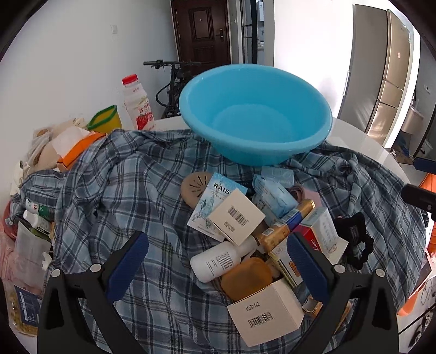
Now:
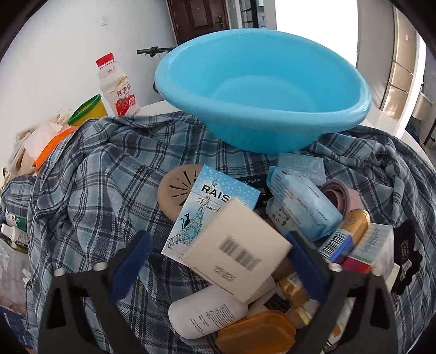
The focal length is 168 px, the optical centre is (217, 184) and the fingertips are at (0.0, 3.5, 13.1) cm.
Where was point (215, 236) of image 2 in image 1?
[224, 206]
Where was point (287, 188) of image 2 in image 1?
[264, 187]
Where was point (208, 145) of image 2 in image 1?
[212, 158]
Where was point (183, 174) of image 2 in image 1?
[198, 178]
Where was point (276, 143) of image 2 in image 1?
[261, 159]
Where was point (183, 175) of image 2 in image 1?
[198, 178]
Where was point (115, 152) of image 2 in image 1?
[147, 159]
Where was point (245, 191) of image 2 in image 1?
[239, 188]
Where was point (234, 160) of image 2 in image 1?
[231, 170]
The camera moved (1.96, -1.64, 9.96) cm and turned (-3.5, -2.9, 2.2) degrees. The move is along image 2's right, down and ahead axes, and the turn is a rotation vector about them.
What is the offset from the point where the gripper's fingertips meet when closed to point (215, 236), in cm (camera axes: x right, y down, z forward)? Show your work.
In image 1: (224, 206)
Lens distortion: small
Without the rotation = (224, 206) rotated by (3.5, 2.9, -2.2) degrees = (233, 195)
Disparity in y = 195 - 236 = -41 px
Pixels from centre = 195 - 184 = 11 px
Depth = (focal length · move down - pixels from centre · move ahead) / disparity = (168 · (-1.64) - 11 · 9.96) / (-41) = (-275.52 - 109.56) / (-41) = -385.08 / (-41) = 9.4 cm
Right of the camera = (x - centre x) · depth / focal length = (215 - 217) · 9.4 / 168 = -0.1 cm
Down from the camera = (y - centre y) · depth / focal length = (236 - 184) · 9.4 / 168 = 2.9 cm
Offset = (right, down, depth) - fingertips = (-0.1, 2.9, 9.4) - (0.0, 3.5, 13.1) = (-0.1, -0.6, -3.7) cm
Is that point where the fingertips would close? maybe
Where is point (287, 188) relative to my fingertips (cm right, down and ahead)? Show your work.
In image 1: (264, 187)
Lens distortion: too large to triangulate
Depth ≈ 13.7 cm
Right of the camera ≈ 6.1 cm
Down from the camera ≈ 0.3 cm
Offset = (right, down, depth) - fingertips = (6.1, 0.3, 13.7) - (0.0, 3.5, 13.1) = (6.1, -3.2, 0.6) cm
Is that point where the fingertips would close? no
